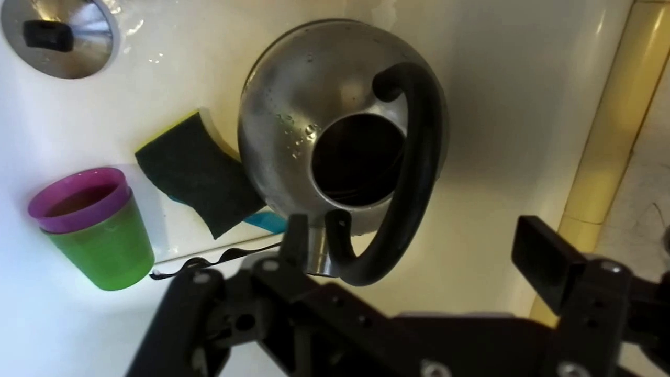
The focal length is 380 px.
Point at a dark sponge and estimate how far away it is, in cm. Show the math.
Pixel: (196, 170)
Edge pixels: (163, 133), (238, 223)
Apparent size = sqrt((238 - 163)^2 + (223 - 133)^2) = 117 px
True size: about 11.3 cm
Depth = focal length * true size / apparent size = 380 * 11.3 / 117 = 36.7 cm
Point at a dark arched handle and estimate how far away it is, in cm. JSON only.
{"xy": [427, 131], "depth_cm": 18.2}
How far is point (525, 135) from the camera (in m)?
0.32
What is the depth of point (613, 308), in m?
0.09
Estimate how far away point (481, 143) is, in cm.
36.4
